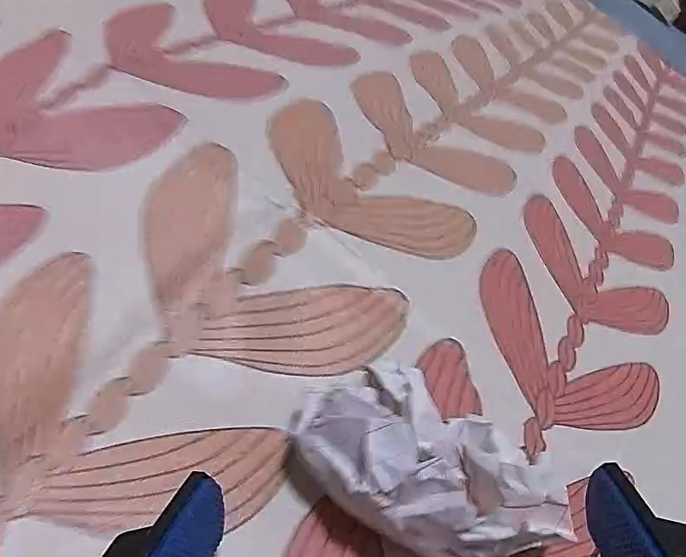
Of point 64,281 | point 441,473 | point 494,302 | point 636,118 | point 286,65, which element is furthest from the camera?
point 636,118

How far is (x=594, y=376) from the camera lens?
0.705 feet

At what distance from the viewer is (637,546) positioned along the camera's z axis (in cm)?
7.6

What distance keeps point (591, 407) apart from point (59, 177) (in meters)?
0.233

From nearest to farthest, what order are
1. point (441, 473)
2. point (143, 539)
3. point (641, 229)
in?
point (143, 539) → point (441, 473) → point (641, 229)

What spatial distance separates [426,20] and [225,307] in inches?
12.89

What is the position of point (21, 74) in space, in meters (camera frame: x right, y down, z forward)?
(-0.152, -0.099, 0.202)

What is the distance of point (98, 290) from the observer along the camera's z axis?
0.158 m

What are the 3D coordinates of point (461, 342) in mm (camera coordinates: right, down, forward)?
(45, 24, 199)

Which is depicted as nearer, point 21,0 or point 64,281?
point 64,281

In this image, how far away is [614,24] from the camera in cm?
61.3

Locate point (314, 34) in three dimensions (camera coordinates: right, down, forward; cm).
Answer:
(-2.1, -15.2, 30.5)

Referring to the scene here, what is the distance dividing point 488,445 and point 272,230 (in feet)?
0.364

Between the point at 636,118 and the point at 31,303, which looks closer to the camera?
the point at 31,303

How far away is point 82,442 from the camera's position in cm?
12.8

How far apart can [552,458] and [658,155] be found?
14.50 inches

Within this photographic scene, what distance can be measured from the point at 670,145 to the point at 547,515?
45.7 cm

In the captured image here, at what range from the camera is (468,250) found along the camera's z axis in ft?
0.772

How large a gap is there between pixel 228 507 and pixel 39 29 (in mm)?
253

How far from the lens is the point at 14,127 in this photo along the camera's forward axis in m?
0.184

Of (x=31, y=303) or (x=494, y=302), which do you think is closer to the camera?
(x=31, y=303)

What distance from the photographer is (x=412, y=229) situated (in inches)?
8.98

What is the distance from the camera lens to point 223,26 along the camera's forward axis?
277 mm
